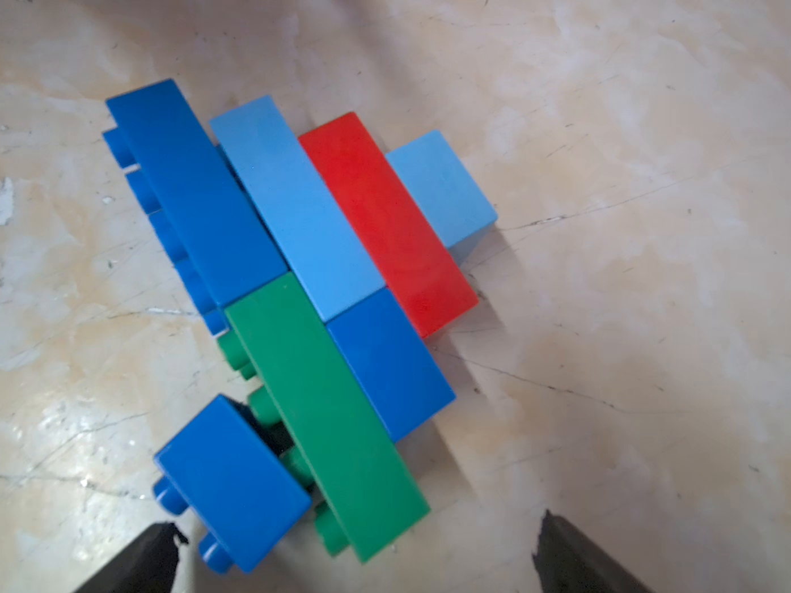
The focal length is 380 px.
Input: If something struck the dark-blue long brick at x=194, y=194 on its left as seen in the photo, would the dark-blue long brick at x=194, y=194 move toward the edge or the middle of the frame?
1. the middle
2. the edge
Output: 1.
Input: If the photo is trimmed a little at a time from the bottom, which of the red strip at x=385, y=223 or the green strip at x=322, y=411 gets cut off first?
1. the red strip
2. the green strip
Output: 2.
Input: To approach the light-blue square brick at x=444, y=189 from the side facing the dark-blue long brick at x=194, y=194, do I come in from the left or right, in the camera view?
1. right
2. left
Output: 2.
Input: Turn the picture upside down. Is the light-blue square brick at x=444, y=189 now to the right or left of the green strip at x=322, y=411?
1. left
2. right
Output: 1.
